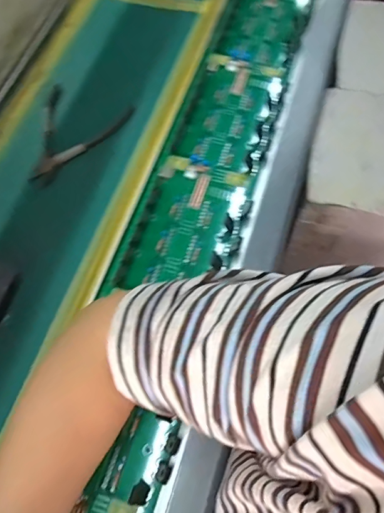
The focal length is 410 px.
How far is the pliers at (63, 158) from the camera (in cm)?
50.1
